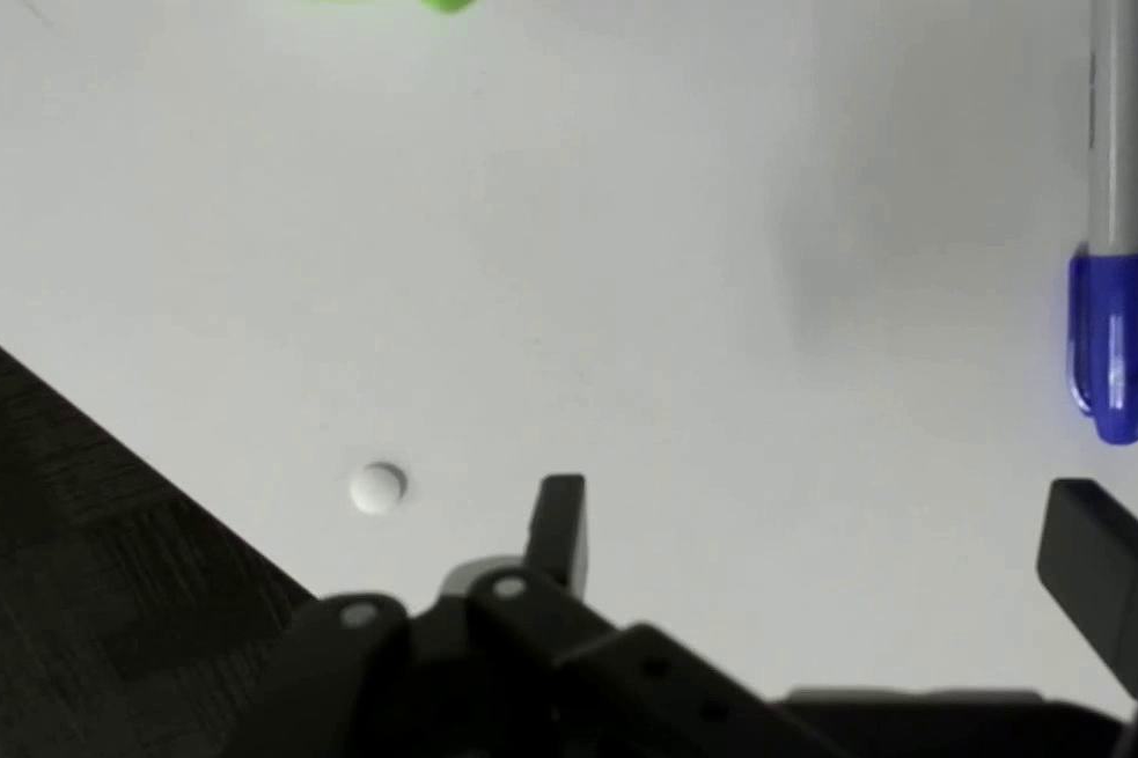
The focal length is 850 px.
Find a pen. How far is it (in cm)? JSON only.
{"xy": [1121, 232], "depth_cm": 21.4}
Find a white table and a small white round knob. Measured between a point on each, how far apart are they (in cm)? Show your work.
White table: pixel (654, 289), depth ≈ 21.7 cm
Small white round knob: pixel (376, 488), depth ≈ 21.9 cm
Offset in the image plane ≈ 8.8 cm
Depth offset = 21.9 − 21.7 = 0.2 cm
Total distance = √(offset in the image plane² + depth offset²) = √(8.8² + 0.2²) = 8.8 cm
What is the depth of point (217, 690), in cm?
86.9
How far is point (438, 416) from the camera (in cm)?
21.8
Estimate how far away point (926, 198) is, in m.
0.220
